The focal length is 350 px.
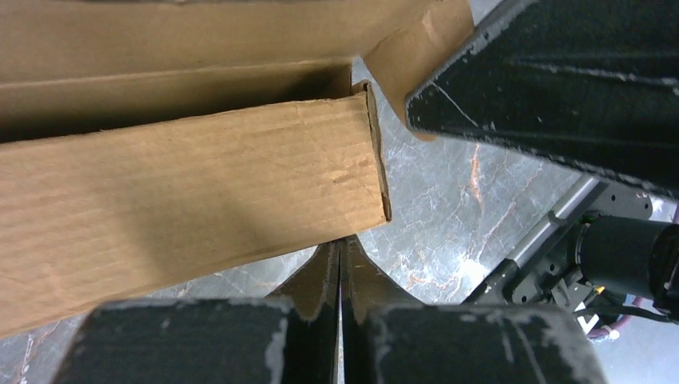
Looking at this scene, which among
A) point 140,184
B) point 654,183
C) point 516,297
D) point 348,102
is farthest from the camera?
point 516,297

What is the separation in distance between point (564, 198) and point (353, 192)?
270mm

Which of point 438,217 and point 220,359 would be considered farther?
point 438,217

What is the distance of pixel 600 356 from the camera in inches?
13.42

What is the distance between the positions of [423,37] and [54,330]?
208 millimetres

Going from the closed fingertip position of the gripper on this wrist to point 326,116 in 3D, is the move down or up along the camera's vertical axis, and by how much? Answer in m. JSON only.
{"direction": "up", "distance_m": 0.044}

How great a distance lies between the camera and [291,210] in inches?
4.43

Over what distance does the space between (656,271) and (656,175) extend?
0.811ft

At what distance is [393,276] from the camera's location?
9.50 inches

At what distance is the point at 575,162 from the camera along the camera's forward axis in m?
0.085

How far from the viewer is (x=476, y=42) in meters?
0.086

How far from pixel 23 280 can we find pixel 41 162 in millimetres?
31

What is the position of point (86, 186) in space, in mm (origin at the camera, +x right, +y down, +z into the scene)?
(-69, -2, 91)

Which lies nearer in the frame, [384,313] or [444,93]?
[384,313]

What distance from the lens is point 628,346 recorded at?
1.182 ft

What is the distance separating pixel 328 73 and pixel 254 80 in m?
0.026

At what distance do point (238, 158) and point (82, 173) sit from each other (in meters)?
0.040

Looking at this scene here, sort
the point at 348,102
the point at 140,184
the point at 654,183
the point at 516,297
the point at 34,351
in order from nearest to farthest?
the point at 654,183
the point at 140,184
the point at 348,102
the point at 34,351
the point at 516,297

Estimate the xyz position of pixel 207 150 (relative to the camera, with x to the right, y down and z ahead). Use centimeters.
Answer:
(-4.0, -1.2, 10.1)

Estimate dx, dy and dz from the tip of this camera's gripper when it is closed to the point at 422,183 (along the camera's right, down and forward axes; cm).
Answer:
(5.7, -2.5, 9.8)

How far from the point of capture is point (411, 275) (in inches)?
9.74

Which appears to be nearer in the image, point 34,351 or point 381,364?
point 381,364

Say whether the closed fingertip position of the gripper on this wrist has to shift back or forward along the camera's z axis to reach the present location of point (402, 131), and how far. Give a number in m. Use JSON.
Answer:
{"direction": "forward", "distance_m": 0.089}

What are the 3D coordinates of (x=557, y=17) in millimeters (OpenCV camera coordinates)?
(46, -38, 74)

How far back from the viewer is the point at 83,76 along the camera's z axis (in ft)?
0.279

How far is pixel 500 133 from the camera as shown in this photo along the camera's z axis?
0.097 meters

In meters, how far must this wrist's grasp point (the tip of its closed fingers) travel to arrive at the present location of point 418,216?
0.111
